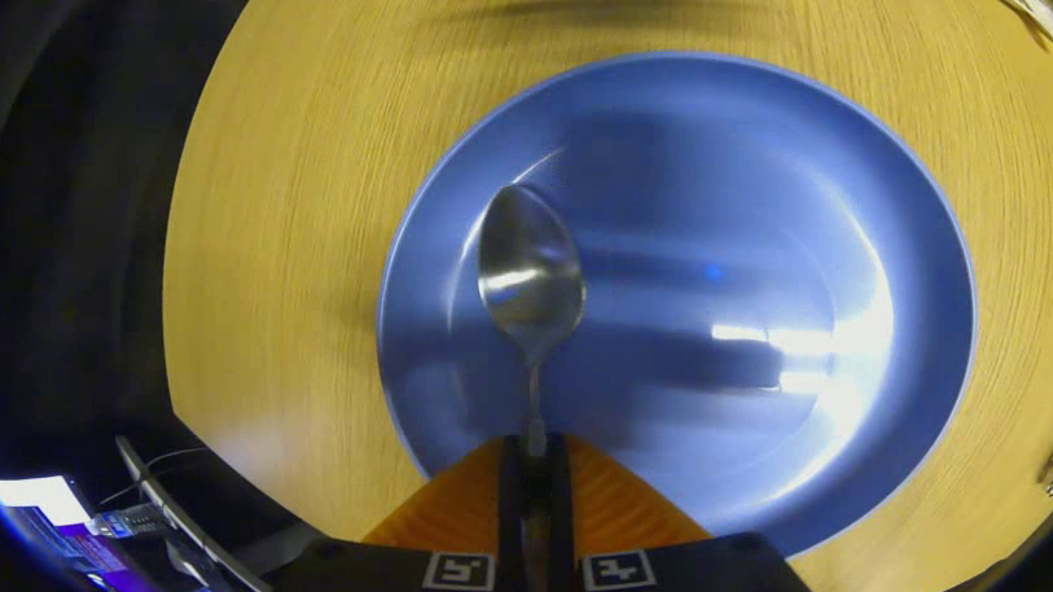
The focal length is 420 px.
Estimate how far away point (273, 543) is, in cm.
63.1
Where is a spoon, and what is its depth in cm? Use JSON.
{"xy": [532, 289], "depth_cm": 14.7}
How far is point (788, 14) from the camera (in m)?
0.128
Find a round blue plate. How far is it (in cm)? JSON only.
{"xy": [757, 371], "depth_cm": 13.2}
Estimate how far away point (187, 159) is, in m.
0.268
